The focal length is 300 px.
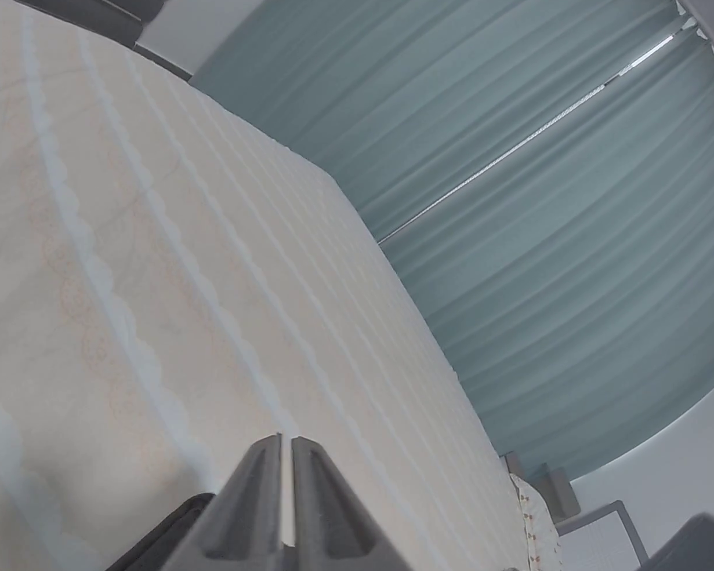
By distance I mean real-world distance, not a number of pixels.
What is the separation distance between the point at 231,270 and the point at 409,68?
1.508 meters

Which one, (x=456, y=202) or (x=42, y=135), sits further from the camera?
(x=456, y=202)

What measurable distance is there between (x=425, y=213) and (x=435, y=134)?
0.368 metres

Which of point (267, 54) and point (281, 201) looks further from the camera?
point (267, 54)

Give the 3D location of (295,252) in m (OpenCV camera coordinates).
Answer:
(-0.079, -0.043, 0.384)

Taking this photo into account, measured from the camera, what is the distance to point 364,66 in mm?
1317

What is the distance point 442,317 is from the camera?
140.6 cm

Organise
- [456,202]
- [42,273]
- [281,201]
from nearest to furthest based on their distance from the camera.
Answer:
[42,273], [281,201], [456,202]

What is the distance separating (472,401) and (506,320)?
1.391 feet

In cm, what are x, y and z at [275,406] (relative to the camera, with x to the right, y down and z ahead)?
(-5.5, 8.6, 19.7)

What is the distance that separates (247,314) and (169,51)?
6.753 ft

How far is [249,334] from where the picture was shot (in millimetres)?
214

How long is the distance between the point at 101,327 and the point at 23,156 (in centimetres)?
12.3

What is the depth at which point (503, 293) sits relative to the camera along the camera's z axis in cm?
133.3

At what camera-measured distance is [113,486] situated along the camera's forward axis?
80mm

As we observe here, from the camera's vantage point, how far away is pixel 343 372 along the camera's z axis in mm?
317

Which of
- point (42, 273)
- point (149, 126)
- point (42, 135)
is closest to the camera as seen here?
point (42, 273)

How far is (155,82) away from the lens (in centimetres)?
30.5

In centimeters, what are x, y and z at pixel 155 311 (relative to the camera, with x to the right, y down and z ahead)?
(-11.5, 1.5, 14.8)

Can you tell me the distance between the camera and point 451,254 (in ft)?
4.466

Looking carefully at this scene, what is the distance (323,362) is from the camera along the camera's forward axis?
0.949 feet

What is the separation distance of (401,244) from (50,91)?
52.95 inches

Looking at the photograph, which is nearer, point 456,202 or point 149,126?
point 149,126
